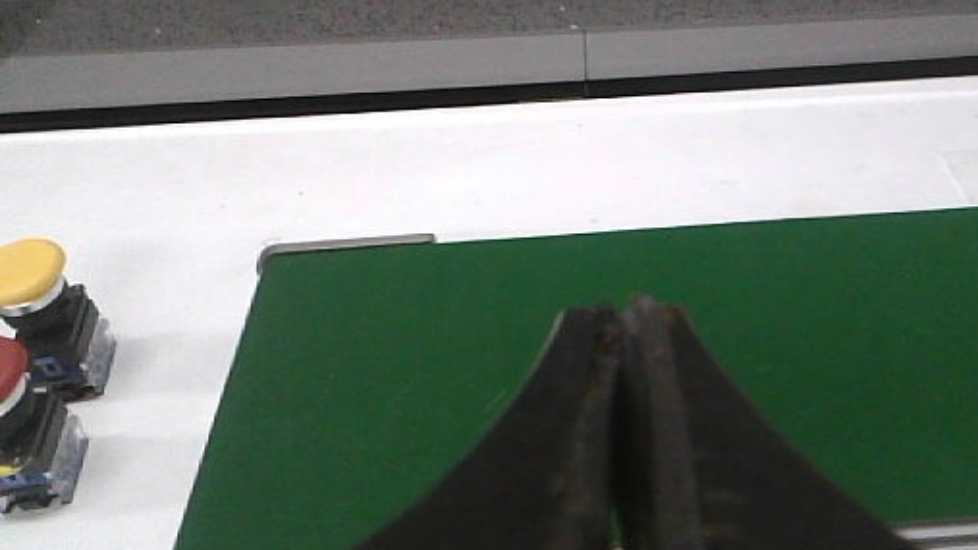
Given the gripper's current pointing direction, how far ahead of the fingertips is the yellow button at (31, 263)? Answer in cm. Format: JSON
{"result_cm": 28.2}
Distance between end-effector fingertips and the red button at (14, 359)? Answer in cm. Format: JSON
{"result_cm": 35.9}
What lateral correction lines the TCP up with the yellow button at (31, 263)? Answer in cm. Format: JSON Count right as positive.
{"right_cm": -25.2}
